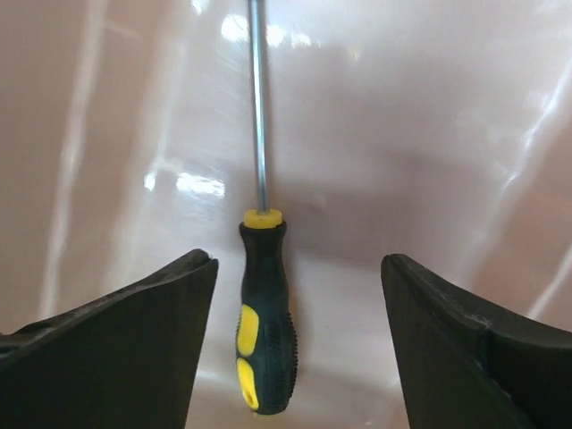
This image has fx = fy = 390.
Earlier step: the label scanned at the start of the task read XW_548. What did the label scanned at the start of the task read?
The label read XW_548.

Can you tell how far the spot at (483, 126) is from the camera (millimetres)? No need to be exact.
151

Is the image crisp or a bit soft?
A bit soft and blurry

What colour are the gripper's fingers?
The gripper's fingers are black.

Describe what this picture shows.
A screwdriver with a black and yellow handle lies on a shiny, pinkish-brown surface, with two dark gripper fingers reaching in from the bottom corners.

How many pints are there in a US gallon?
8 pints

